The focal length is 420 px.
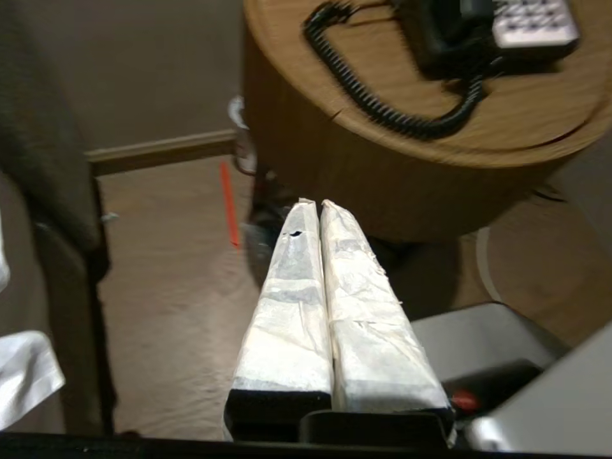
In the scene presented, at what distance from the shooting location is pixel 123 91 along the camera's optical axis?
2.554 ft

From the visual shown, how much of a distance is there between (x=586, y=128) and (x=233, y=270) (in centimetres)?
68.4

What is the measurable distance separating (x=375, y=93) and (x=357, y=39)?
66 mm

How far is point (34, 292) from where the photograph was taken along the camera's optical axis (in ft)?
1.52

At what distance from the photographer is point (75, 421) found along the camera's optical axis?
0.54 m

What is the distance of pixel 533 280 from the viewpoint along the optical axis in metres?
0.99

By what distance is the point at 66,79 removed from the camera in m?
0.70

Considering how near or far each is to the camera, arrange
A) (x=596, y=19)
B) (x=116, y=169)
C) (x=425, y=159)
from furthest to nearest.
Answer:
(x=116, y=169), (x=596, y=19), (x=425, y=159)

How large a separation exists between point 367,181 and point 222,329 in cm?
56.4

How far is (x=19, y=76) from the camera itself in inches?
19.84

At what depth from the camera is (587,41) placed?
44.4 cm

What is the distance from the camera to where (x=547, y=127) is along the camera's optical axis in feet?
1.25

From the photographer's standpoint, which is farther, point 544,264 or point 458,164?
point 544,264

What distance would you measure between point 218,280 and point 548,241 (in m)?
0.80

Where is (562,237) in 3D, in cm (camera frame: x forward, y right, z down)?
(104.7, 63.2, 2.1)

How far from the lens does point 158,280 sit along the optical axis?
863 millimetres

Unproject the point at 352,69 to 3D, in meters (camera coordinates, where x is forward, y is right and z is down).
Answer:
(0.381, 0.043, -0.146)

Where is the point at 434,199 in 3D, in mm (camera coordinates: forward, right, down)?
(402, 123, -28)

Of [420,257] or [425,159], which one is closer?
[425,159]

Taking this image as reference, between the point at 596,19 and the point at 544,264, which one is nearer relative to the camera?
the point at 596,19

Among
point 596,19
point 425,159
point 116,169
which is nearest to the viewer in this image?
point 425,159

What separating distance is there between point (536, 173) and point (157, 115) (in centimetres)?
75.0

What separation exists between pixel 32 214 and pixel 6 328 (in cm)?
22.7
